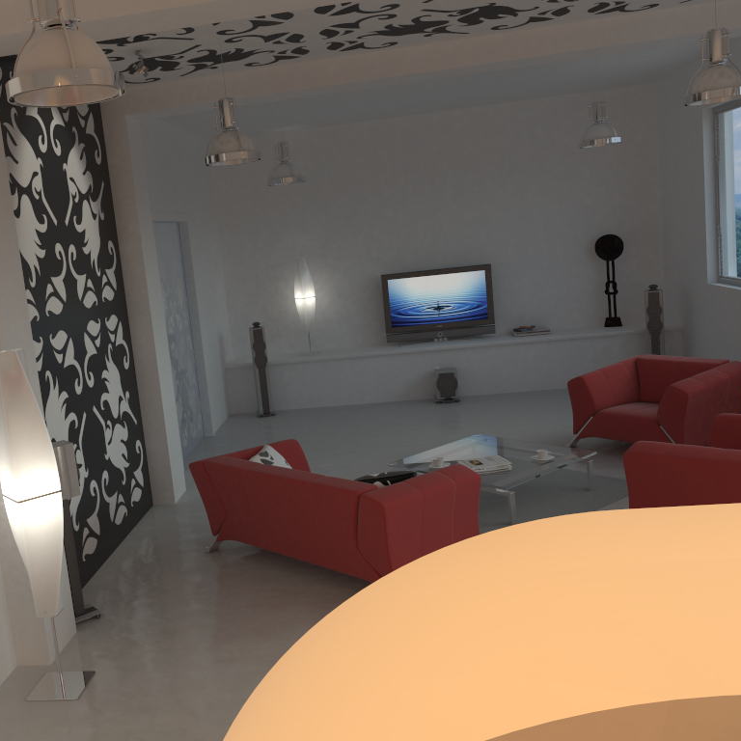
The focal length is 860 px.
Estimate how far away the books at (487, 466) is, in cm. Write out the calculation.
Opposite edges: (456, 461), (512, 467)
Physical span ≈ 42.5 cm
Span in pixels = √((512 − 456)² + (467 − 461)²) = 56 px
Depth = focal length × physical span ÷ span in pixels = 860 × 42.5 ÷ 56 = 652.7 cm
